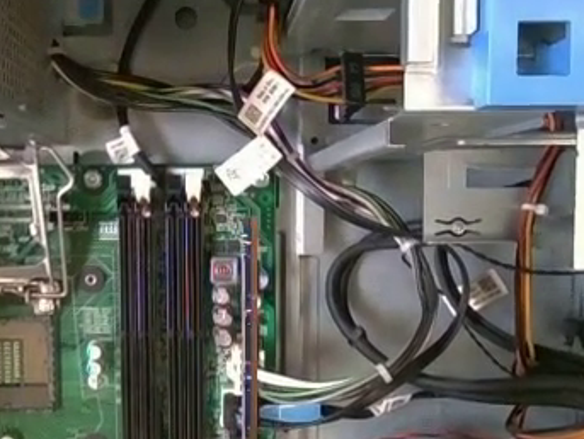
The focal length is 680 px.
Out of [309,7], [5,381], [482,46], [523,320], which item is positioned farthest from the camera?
[5,381]

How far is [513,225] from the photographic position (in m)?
0.262

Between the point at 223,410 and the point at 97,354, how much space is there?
0.060 metres

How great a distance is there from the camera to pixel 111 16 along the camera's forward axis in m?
0.293

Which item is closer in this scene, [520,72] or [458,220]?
[520,72]

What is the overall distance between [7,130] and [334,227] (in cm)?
14.9

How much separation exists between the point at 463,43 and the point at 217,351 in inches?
7.08

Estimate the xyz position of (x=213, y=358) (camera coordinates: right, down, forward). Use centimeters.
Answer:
(-3.4, 6.0, 28.8)

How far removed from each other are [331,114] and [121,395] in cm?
15.3

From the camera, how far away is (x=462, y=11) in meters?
0.147

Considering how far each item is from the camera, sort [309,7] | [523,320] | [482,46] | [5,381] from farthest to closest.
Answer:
[5,381]
[523,320]
[309,7]
[482,46]

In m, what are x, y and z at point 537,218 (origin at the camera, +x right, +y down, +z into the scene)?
(0.089, 0.000, 0.259)

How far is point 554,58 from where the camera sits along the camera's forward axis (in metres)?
0.150

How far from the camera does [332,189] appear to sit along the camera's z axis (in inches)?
10.83

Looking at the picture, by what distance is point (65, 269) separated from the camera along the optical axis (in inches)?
10.92

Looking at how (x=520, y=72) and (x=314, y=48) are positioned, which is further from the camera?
(x=314, y=48)

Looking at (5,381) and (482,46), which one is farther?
(5,381)

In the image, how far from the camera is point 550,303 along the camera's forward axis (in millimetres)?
322

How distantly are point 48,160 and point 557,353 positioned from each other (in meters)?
0.221

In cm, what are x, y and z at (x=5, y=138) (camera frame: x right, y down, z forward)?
(-10.7, -3.1, 24.2)

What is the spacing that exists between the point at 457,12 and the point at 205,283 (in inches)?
6.74

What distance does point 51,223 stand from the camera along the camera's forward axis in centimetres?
27.5

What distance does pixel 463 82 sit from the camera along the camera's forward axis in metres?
0.152
